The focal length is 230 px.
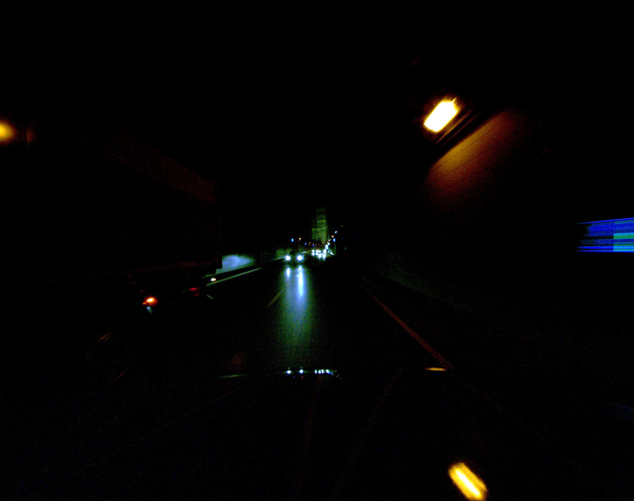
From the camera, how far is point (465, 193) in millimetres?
4359

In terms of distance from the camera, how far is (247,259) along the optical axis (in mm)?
18837

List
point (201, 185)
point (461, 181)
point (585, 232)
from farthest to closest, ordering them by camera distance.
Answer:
point (461, 181) > point (201, 185) > point (585, 232)

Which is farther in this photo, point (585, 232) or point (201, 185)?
point (201, 185)

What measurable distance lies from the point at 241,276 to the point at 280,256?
1903 centimetres

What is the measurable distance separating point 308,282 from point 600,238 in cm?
1009

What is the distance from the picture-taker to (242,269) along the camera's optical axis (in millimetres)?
17805

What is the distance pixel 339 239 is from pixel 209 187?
112ft

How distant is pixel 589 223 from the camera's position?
7.59ft

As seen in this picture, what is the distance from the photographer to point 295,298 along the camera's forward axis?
7994 millimetres

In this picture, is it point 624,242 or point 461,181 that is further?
point 461,181

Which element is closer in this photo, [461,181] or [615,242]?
[615,242]

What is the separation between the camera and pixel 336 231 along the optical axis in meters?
37.7

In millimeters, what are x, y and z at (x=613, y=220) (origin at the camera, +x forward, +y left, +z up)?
(2114, -2773, 280)

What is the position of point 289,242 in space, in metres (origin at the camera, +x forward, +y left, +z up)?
(42.86, 5.16, 1.53)

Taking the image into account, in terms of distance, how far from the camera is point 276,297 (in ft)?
26.5

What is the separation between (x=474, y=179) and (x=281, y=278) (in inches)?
432

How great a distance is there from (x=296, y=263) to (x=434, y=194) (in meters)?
21.7

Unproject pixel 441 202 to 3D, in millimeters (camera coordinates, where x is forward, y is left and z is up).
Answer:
(5284, -2849, 1097)

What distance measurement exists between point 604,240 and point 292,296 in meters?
7.27

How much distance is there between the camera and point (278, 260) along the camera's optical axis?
30765 millimetres

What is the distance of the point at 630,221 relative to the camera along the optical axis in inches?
78.2

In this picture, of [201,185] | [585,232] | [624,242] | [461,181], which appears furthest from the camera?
[461,181]
